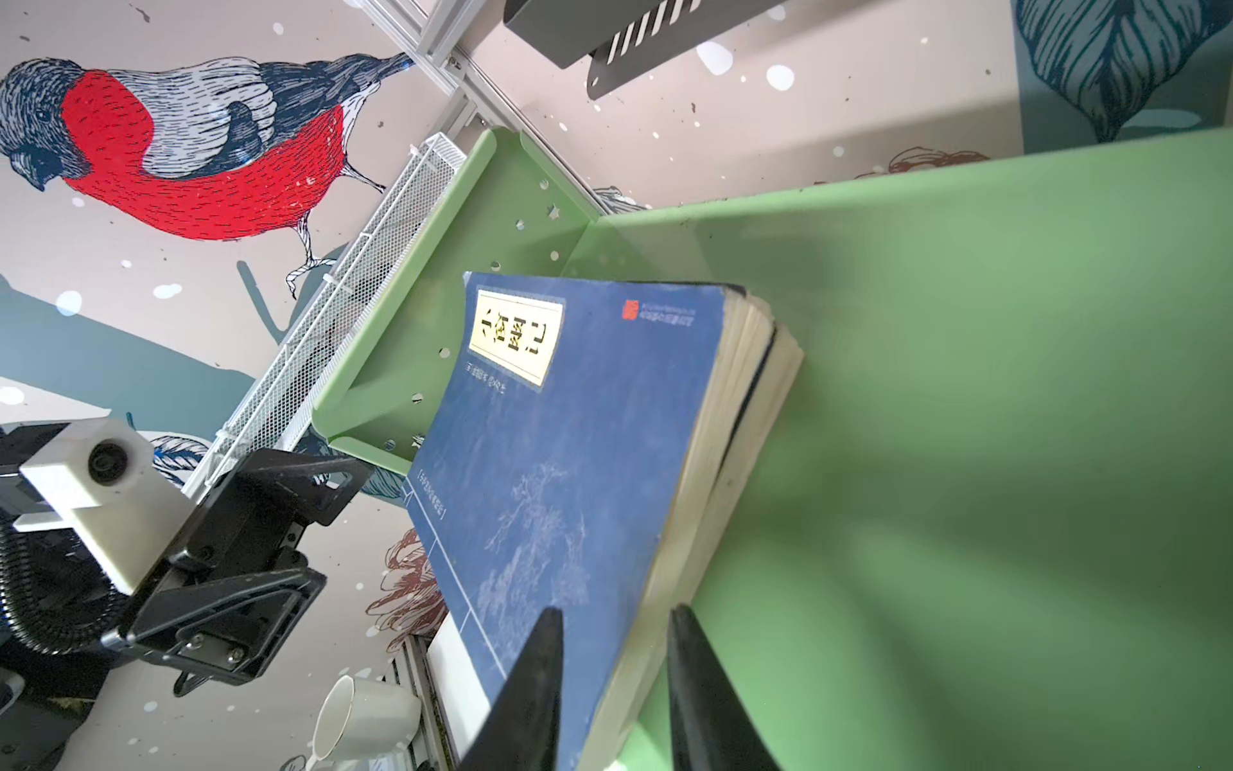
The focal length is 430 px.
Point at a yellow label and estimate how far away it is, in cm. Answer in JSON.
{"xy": [515, 330], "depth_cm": 19.5}
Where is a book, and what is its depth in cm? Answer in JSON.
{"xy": [618, 389], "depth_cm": 13.2}
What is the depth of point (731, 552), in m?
0.129
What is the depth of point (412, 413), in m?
0.261
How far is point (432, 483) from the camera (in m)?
0.215
